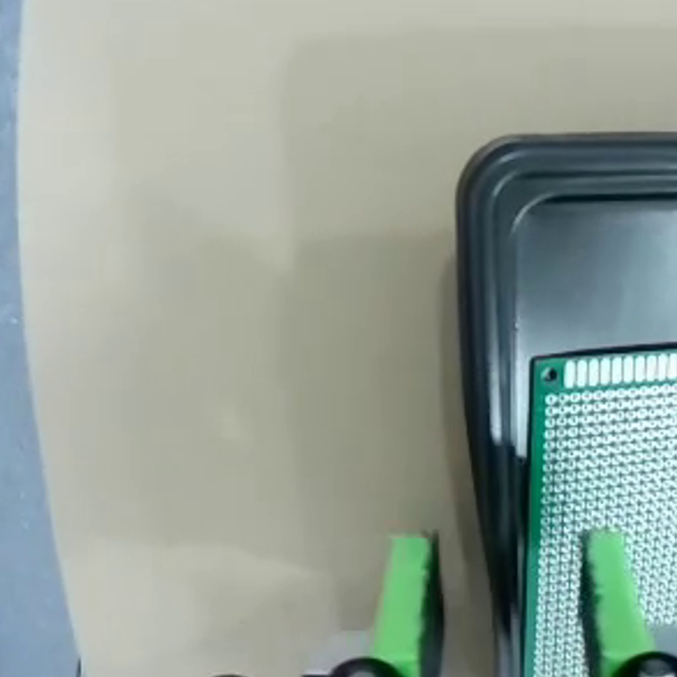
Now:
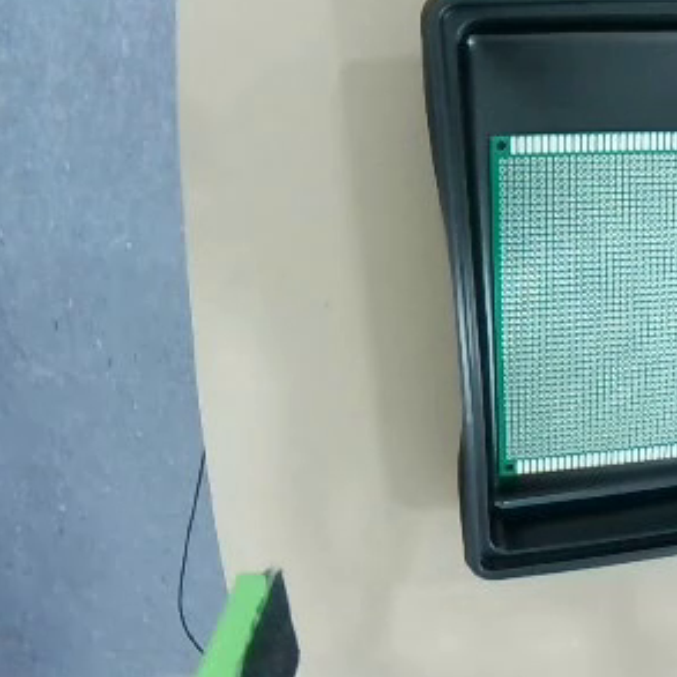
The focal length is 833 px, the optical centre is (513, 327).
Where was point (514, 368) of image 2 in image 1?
[549, 654]
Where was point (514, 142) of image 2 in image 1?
[571, 369]
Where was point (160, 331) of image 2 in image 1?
hidden
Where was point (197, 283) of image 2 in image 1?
[75, 565]
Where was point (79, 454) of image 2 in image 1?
out of view
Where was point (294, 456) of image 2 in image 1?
out of view
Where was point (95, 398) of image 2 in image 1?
out of view
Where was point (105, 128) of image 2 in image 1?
out of view
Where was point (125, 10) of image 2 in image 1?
[15, 56]
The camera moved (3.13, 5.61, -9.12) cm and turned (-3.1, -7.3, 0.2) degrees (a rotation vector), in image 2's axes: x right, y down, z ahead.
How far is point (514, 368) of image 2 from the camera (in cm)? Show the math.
Same point in image 1: (549, 654)
Lens distortion: too large to triangulate
Depth ≈ 27.9 cm
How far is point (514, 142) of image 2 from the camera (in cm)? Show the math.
Same point in image 1: (571, 369)
Lens distortion: small
With the camera's turn undone = (571, 369) rotated by (3.1, 7.3, -0.2) degrees = (679, 324)
Parallax in y = 324 − 142 = 182 px
Pixels from centre = 324 − 327 = -3 px
Depth = (focal length × move down − pixels from centre × move ahead) / parallax = (833 × 5.61 − (-3) × (-9.12)) / 182 = (4673.13 − 27.36) / 182 = 4645.77 / 182 = 25.5 cm
